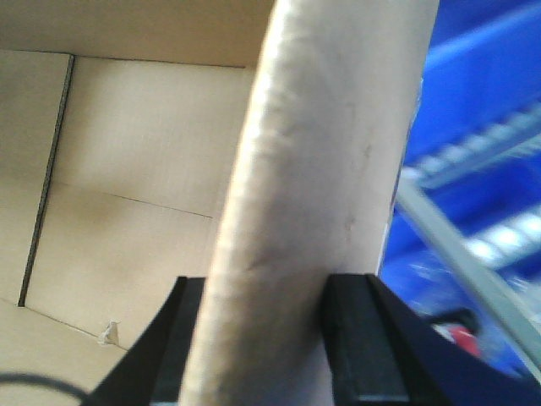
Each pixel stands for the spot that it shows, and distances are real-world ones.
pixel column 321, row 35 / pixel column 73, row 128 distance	39 centimeters
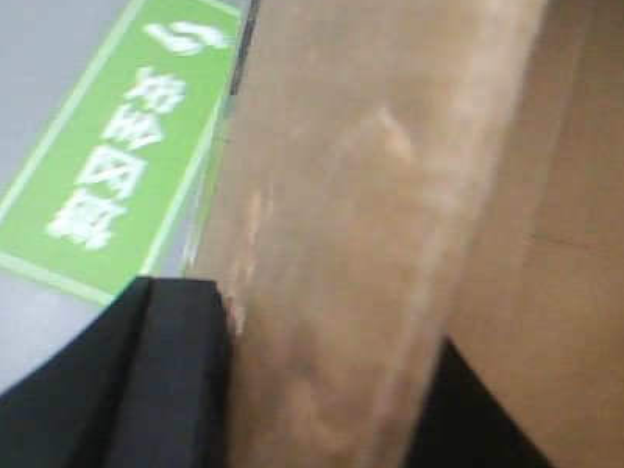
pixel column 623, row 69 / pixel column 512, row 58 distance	31 centimeters
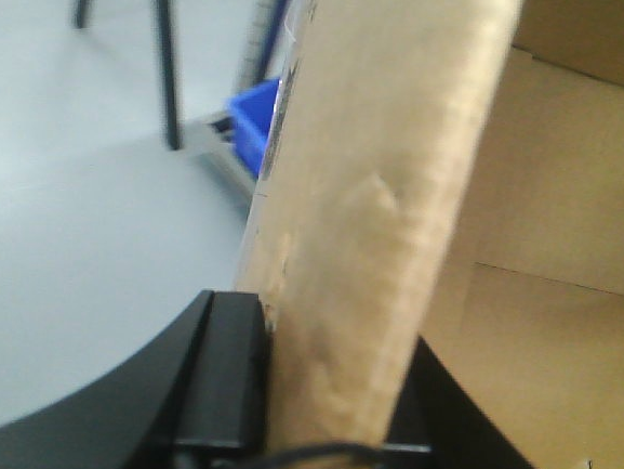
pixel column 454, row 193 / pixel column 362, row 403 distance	3 centimeters
